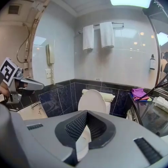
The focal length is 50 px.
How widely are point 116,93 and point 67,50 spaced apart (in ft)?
2.927

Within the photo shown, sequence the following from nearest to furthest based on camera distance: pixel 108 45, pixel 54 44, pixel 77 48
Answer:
pixel 108 45 → pixel 54 44 → pixel 77 48

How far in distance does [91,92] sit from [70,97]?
45.2cm

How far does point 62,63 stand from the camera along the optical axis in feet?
2.019

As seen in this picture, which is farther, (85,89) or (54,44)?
(85,89)

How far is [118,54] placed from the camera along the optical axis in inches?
17.42

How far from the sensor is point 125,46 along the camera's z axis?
0.379 m

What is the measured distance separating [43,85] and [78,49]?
727mm

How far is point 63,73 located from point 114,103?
81.4cm

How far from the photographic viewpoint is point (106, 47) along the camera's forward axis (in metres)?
0.434

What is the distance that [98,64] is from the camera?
1.959ft

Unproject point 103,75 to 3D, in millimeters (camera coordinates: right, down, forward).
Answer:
(240, -108, 601)

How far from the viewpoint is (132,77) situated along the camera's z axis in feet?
1.388

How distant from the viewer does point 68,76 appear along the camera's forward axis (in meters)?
0.744

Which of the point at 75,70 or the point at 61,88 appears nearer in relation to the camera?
the point at 61,88

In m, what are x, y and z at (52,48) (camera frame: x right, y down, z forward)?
(-0.319, -0.350, 0.399)

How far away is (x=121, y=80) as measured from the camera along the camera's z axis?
49.8cm

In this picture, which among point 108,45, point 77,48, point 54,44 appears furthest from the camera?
point 77,48

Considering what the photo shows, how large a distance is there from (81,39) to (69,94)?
0.887 meters

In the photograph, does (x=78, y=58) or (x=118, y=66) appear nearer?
(x=118, y=66)

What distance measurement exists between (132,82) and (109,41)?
0.508 meters

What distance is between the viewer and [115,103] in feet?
1.926

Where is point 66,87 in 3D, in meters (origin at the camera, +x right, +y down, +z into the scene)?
(-0.266, 0.056, 0.730)
